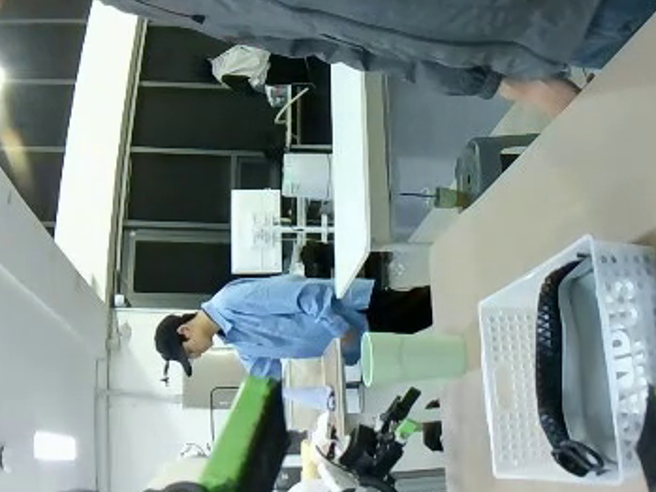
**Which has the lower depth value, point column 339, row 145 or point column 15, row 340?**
Point column 339, row 145

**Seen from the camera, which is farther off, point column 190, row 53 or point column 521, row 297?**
Point column 190, row 53

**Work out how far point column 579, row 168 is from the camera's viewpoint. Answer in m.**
0.69 m

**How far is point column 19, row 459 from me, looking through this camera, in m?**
3.43 m

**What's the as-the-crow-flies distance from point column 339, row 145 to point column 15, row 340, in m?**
2.29 m

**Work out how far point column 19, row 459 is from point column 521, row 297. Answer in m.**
3.49 m

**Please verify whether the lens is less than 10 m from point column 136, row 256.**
Yes

